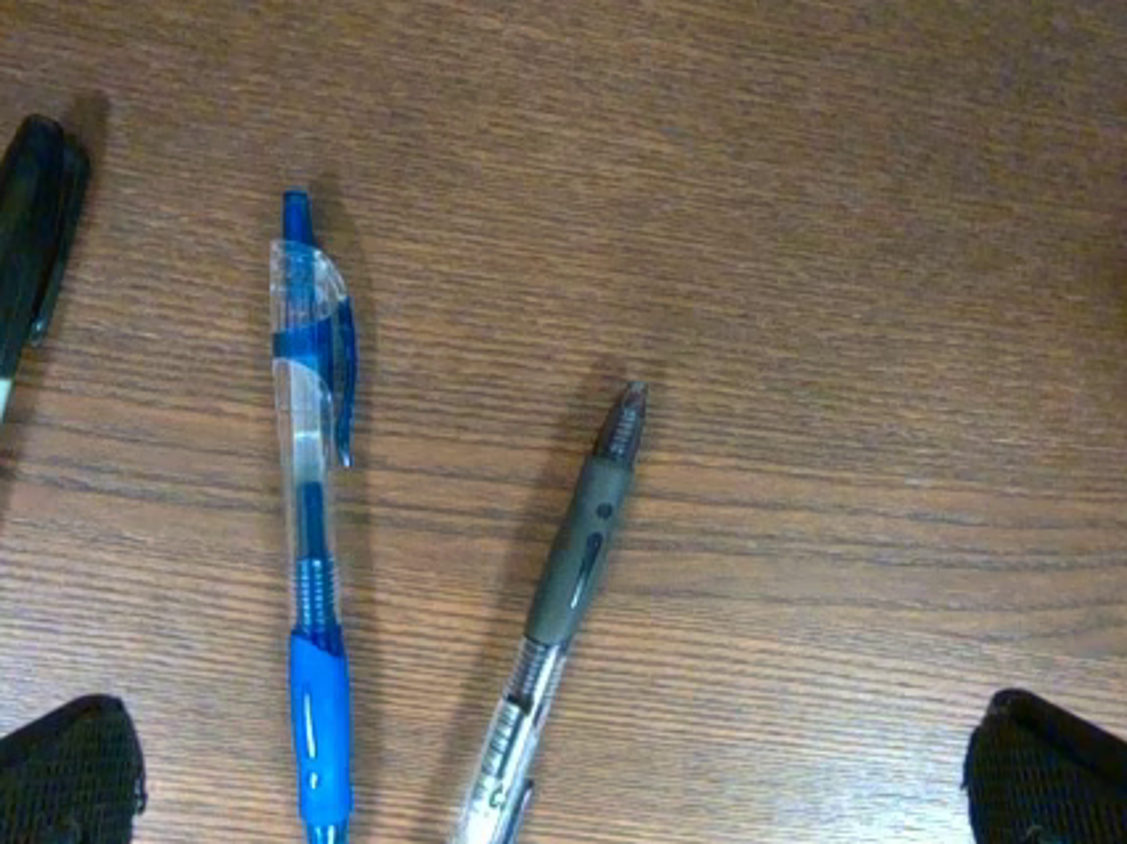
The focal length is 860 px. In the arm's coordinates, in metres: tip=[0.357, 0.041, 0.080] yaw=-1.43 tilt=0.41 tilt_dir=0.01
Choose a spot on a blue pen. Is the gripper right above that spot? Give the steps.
Blue pen: at (316, 358)
Going straight down, the gripper lands at: (540, 579)
Offset right in the image ≈ -0.045 m
Offset up in the image ≈ 0.045 m
Image right, in the arm's axes = (cos(yaw), sin(yaw)) = (cos(-1.43), sin(-1.43)) = (0.140, -0.990)
Image up, in the arm's axes = (-sin(yaw), cos(yaw)) = (0.990, 0.140)
Move = offset right * image right + offset up * image up = -0.045 * (0.140, -0.990) + 0.045 * (0.990, 0.140) = (0.038, 0.051) m
New position = tip + move = (0.357, 0.041) + (0.038, 0.051) = (0.395, 0.092) m
Distance to move = sqrt(0.038^2 + 0.051^2) = 0.064 m
Lined up (within 0.02 m)? 0.064 >= 0.02, so no
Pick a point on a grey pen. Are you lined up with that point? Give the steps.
Grey pen: at (498, 795)
Going straight down, the gripper lands at: (540, 579)
Offset right in the image ≈ -0.008 m
Offset up in the image ≈ -0.045 m
Image right, in the arm's axes = (cos(yaw), sin(yaw)) = (cos(-1.43), sin(-1.43)) = (0.140, -0.990)
Image up, in the arm's axes = (-sin(yaw), cos(yaw)) = (0.990, 0.140)
Move = offset right * image right + offset up * image up = -0.008 * (0.140, -0.990) + (-0.045) * (0.990, 0.140) = (-0.046, 0.002) m
New position = tip + move = (0.357, 0.041) + (-0.046, 0.002) = (0.311, 0.043) m
Distance to move = sqrt((-0.046)^2 + 0.002^2) = 0.046 m
Lined up (within 0.02 m)? 0.046 >= 0.02, so no
